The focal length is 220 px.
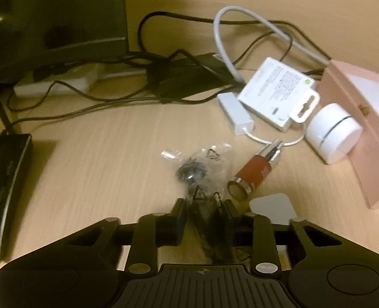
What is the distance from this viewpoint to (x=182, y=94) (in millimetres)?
268

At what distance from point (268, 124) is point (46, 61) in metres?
0.259

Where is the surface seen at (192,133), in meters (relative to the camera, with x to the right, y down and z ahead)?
(0.003, -0.022, 0.230)

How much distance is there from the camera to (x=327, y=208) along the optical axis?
16.3cm

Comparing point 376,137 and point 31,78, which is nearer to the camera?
point 376,137

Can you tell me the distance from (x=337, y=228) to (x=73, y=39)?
296 millimetres

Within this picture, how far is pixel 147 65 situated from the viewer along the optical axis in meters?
0.283

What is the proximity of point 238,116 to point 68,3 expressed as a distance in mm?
208

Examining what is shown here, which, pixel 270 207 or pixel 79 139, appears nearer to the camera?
pixel 270 207

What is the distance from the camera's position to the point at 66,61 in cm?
17.4

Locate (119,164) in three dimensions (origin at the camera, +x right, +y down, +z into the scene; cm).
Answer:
(-6.9, 1.0, 20.5)

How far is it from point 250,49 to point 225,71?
0.266 ft

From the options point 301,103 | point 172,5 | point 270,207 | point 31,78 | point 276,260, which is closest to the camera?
point 276,260

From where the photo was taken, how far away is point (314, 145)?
195 millimetres

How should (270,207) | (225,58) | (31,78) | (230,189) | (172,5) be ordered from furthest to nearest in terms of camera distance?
1. (31,78)
2. (172,5)
3. (225,58)
4. (230,189)
5. (270,207)

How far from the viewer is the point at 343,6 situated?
21.0 centimetres

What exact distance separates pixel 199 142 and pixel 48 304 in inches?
7.75

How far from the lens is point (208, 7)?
0.837ft

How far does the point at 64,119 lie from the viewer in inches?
10.01

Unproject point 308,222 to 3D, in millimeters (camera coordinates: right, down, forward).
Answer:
(52, 31, 81)

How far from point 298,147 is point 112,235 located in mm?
207

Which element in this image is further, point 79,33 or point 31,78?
point 31,78

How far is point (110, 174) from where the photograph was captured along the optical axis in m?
0.197
